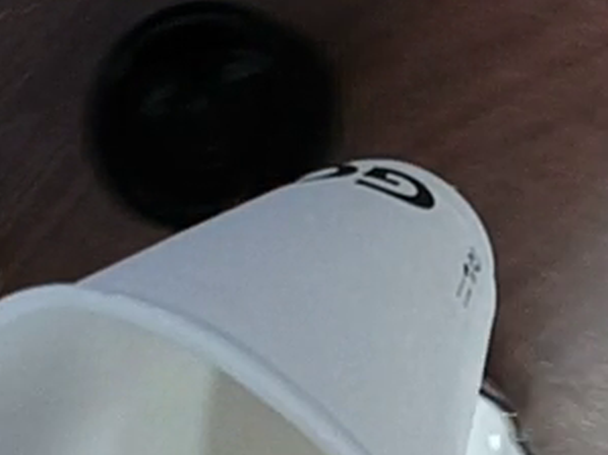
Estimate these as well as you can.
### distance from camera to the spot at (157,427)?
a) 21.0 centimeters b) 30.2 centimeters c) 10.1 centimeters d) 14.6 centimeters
d

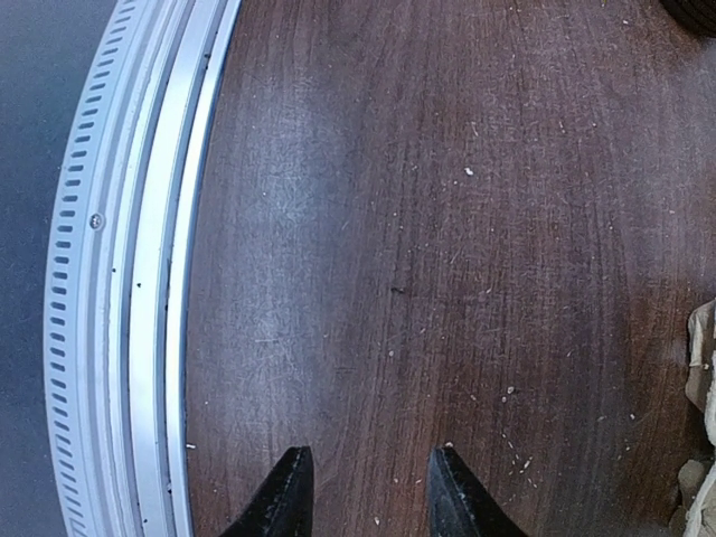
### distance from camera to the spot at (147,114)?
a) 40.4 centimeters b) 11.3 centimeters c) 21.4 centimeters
c

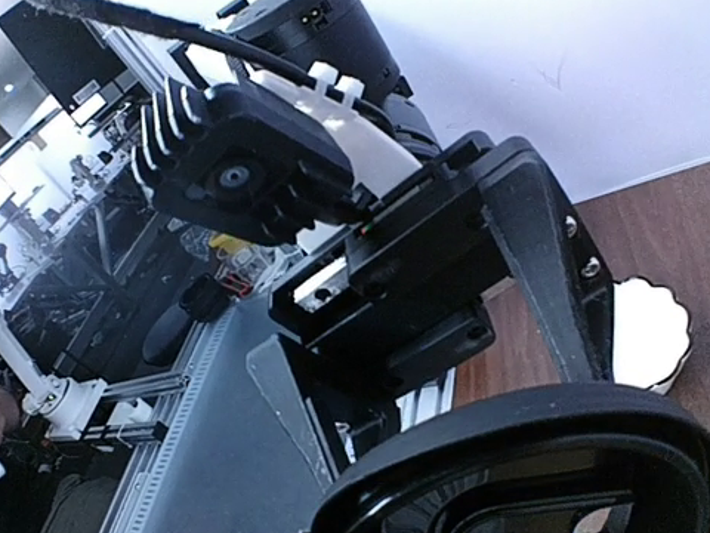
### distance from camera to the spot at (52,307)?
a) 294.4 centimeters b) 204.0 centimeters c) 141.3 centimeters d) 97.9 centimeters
a

